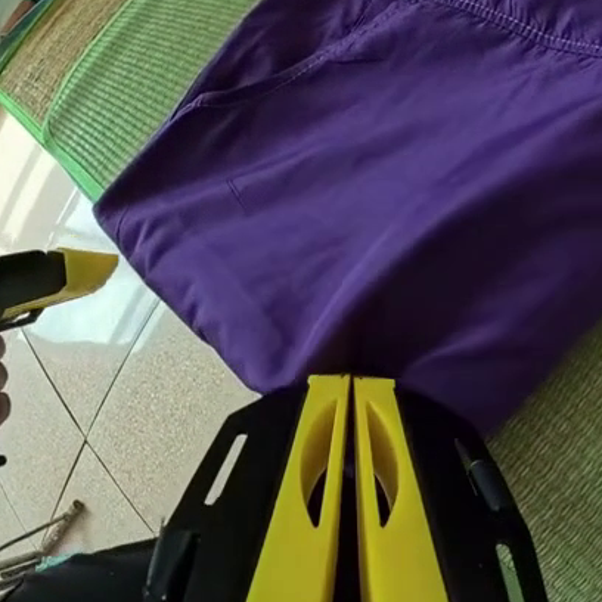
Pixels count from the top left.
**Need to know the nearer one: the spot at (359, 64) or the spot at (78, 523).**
the spot at (359, 64)

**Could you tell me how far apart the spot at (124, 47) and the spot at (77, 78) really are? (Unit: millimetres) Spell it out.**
seventy-three millimetres

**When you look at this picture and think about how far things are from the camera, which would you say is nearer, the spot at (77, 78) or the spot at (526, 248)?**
the spot at (526, 248)

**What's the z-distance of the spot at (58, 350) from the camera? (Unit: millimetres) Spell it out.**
one thousand one hundred eighty-eight millimetres

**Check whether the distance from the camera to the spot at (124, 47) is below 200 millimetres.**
no

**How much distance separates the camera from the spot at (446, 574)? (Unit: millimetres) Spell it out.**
fifty-seven millimetres

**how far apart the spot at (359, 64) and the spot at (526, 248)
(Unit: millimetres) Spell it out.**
one hundred fifty-three millimetres

